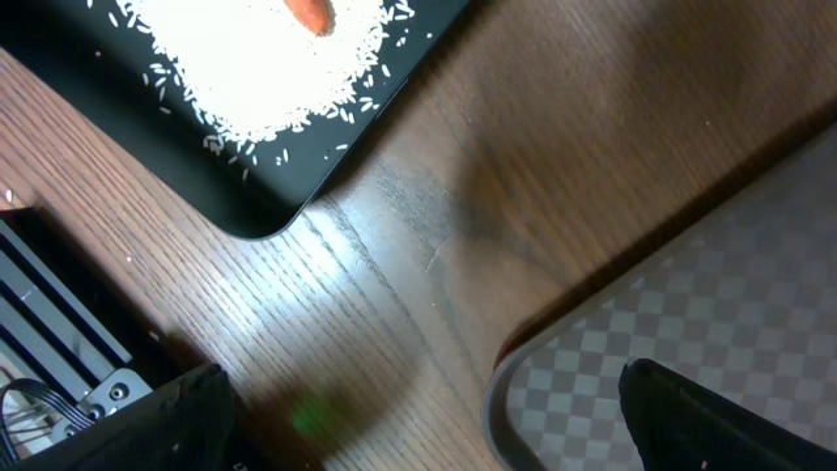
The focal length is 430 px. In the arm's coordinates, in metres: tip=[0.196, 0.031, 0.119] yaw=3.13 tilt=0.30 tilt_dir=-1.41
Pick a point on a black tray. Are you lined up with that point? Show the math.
Black tray: pixel (88, 56)
Spot straight below the gripper: (433, 260)
Error right in the image ≈ -0.179 m
Error up in the image ≈ 0.104 m
Image right, in the arm's axes = (cos(yaw), sin(yaw)) = (cos(3.13), sin(3.13)) = (-1.000, 0.012)
Image up, in the arm's axes = (-sin(yaw), cos(yaw)) = (-0.012, -1.000)
Move = error right * image right + error up * image up = -0.179 * (-1.000, 0.012) + 0.104 * (-0.012, -1.000) = (0.178, -0.106) m
Target = tip + move = (0.196, 0.031) + (0.178, -0.106) = (0.374, -0.075) m
Length of the move = sqrt(0.178^2 + (-0.106)^2) = 0.207 m
Lined up (within 0.02 m)? 0.207 >= 0.02, so no
